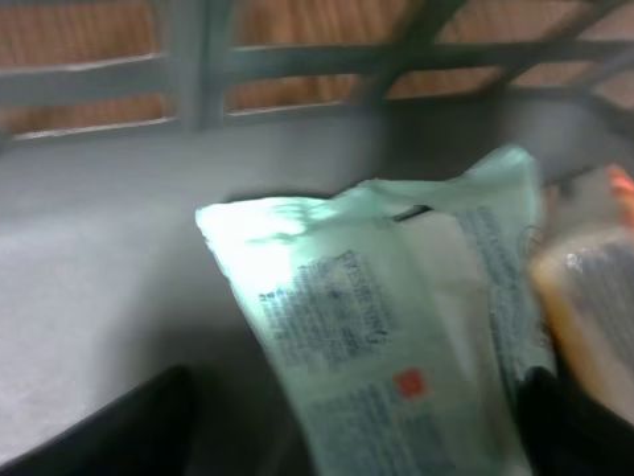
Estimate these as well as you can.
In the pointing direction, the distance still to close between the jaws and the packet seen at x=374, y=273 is 7 mm.
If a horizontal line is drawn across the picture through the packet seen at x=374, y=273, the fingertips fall below it.
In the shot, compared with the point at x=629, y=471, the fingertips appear higher.
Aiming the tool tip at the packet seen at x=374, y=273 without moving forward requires 5 mm right and 26 mm up.
